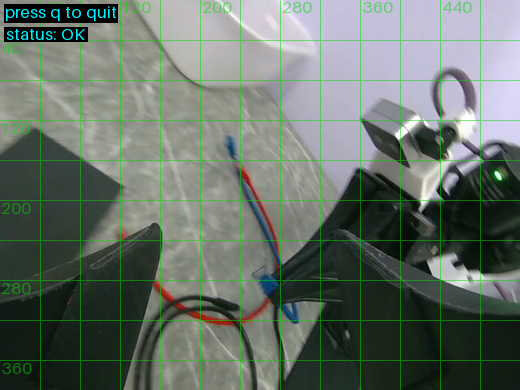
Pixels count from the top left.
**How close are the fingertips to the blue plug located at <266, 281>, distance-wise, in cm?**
11 centimeters

